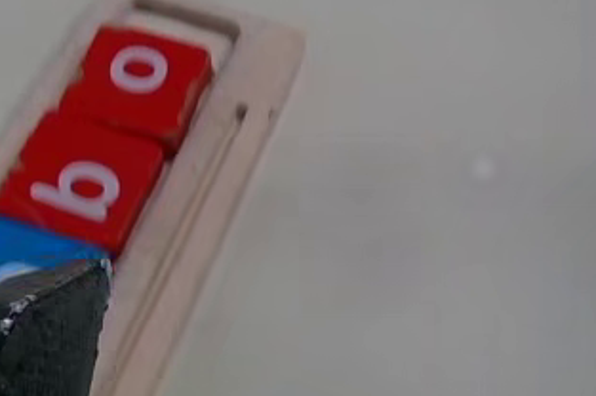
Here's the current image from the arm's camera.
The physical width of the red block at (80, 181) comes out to 0.031 m.
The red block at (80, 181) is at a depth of 0.176 m.
